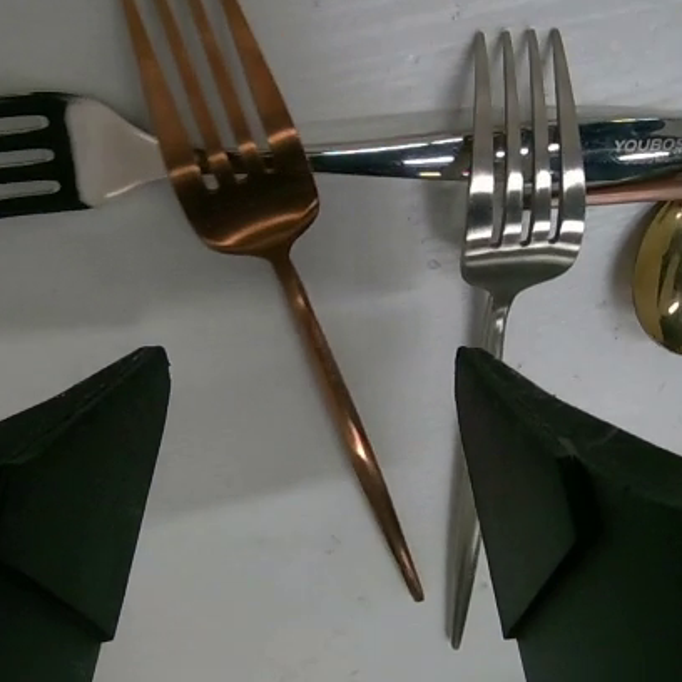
If a robot asked for the leftmost of the copper fork located at (231, 173) and the silver fork located at (522, 198) picked the copper fork located at (231, 173), did it make a mistake? Answer: no
A person faces the camera. To push the copper fork located at (231, 173) toward the silver fork located at (522, 198), which way should they slide it, their right or left? Answer: left
